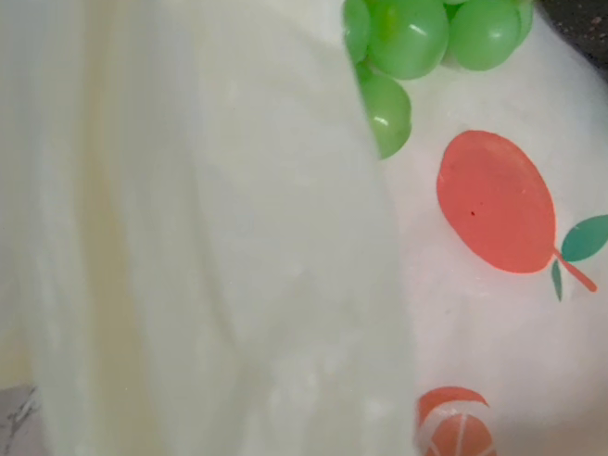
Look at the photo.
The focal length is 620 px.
Tell me the distance from the viewpoint to the point at (572,291). Round it.
The distance between the lens and the point at (572,291) is 18 cm.
What is the depth value of the point at (506,285)? Round it.
In camera coordinates, the point at (506,285) has a depth of 17 cm.
What's the depth of the point at (471,215) in this frame? Round it.
The z-distance from the camera to the point at (471,215) is 17 cm.
For the log: distance between the point at (572,291) and the point at (471,215)? Round it.
The distance of the point at (572,291) from the point at (471,215) is about 4 cm.
How far would I have to move to get from the point at (596,133) to the point at (598,415) in a straight line? Round it.
From the point at (596,133) to the point at (598,415) it is 8 cm.
Please verify whether the lens is less than 9.1 cm from the point at (598,415).
No
What's the z-distance of the point at (508,100) from the camera? Round it.
Along the camera's viewing axis, the point at (508,100) is 19 cm out.
